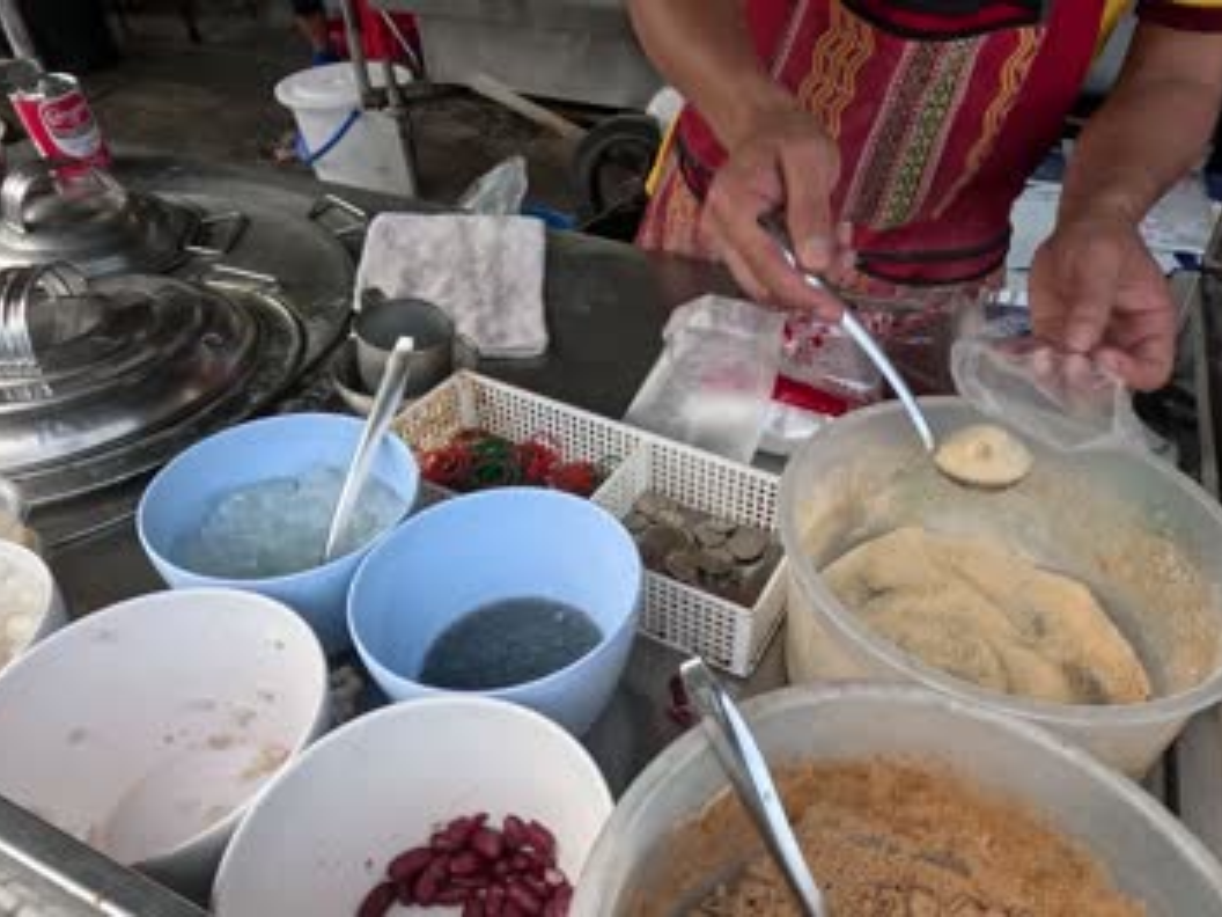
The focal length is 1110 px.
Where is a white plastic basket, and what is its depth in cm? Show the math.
Position in the image: (619, 498)
Opposite edges: (453, 376), (782, 613)
Size in the image = √((782 - 453)² + (613 - 376)²) = 405 px
Physical size ≈ 21.9 cm
Depth = focal length × physical size / size in the image = 1110 × 21.9 / 405 = 60.0 cm
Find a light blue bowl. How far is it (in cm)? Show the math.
Position in the image: (498, 571)
Opposite edges: (348, 595), (640, 588)
Size in the image = √((640 - 348)² + (595 - 588)²) = 292 px
Physical size ≈ 13.8 cm
Depth = focal length × physical size / size in the image = 1110 × 13.8 / 292 = 52.5 cm
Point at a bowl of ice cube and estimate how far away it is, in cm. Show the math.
Position in the image: (275, 512)
Opposite edges: (140, 529), (414, 498)
Size in the image = √((414 - 140)² + (529 - 498)²) = 276 px
Physical size ≈ 14.1 cm
Depth = focal length × physical size / size in the image = 1110 × 14.1 / 276 = 56.7 cm
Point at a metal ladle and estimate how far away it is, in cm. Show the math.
Position in the image: (855, 331)
Opposite edges: (765, 217), (932, 449)
Size in the image = √((932 - 765)² + (449 - 217)²) = 286 px
Physical size ≈ 14.5 cm
Depth = focal length × physical size / size in the image = 1110 × 14.5 / 286 = 56.3 cm
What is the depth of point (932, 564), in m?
0.54
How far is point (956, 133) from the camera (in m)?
0.74
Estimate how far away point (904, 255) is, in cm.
80.7
